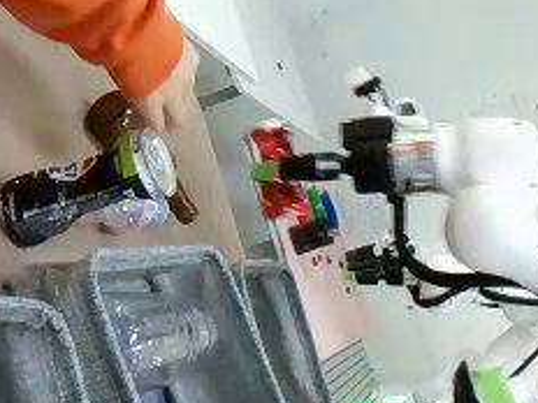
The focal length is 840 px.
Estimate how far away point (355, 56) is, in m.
3.696
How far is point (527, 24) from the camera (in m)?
3.416
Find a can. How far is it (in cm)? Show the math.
Location: (38, 204)
Endpoints: (1, 218), (169, 157)
Size in pixels = √((169 - 1)² + (218 - 157)²) = 179 px
Real size ≈ 13.5 cm
Depth = focal length × real size / size in pixels = 840 × 13.5 / 179 = 63.4 cm
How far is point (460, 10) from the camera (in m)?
3.528
